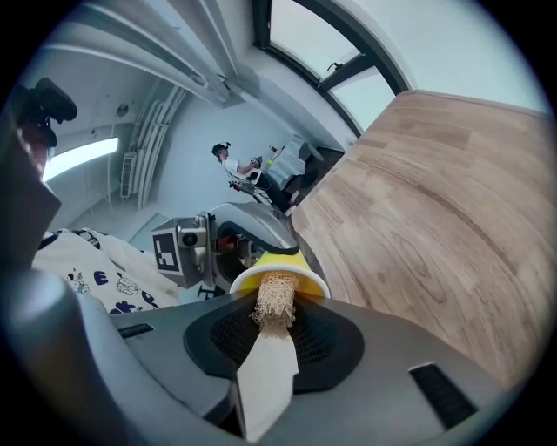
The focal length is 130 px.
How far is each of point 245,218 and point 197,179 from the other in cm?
281.7

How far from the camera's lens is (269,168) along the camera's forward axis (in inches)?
69.05

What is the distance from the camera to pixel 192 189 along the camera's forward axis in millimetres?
2404

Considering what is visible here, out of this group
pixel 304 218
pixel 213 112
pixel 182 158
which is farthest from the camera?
pixel 182 158

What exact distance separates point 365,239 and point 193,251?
32.3 centimetres

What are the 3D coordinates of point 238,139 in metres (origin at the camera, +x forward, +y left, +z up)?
(1.990, 0.691, 1.400)

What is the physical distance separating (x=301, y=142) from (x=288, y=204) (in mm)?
934

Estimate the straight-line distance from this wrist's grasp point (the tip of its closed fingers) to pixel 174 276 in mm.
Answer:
145

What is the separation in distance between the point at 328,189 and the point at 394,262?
1.076 ft

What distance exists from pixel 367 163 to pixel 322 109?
1.32m

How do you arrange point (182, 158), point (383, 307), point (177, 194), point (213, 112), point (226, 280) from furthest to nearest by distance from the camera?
1. point (177, 194)
2. point (182, 158)
3. point (213, 112)
4. point (383, 307)
5. point (226, 280)

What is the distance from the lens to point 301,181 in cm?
229.9

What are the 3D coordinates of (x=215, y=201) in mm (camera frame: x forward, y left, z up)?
(2595, 1346, 418)

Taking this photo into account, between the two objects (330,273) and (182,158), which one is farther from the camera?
(182,158)

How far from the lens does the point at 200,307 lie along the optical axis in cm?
5.7

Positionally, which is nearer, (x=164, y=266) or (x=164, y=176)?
(x=164, y=266)

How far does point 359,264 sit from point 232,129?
8.241ft

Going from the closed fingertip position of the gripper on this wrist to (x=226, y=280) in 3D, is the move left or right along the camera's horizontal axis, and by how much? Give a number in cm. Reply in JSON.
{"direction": "left", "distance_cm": 5.7}

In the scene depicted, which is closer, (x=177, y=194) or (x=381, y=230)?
(x=381, y=230)

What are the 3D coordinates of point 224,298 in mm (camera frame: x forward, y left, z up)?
(76, 36, -51)

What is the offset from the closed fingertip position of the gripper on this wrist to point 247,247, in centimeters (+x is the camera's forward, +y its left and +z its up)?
(7.9, 3.9, 1.5)

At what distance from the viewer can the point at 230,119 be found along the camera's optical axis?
1.79 meters

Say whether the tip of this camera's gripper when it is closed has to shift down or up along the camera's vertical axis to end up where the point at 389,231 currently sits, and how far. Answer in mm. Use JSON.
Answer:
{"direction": "up", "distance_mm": 33}

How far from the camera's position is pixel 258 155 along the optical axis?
215.5 centimetres

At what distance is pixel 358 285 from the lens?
22.8 cm

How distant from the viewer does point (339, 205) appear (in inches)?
14.74

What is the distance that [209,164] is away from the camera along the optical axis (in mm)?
2170
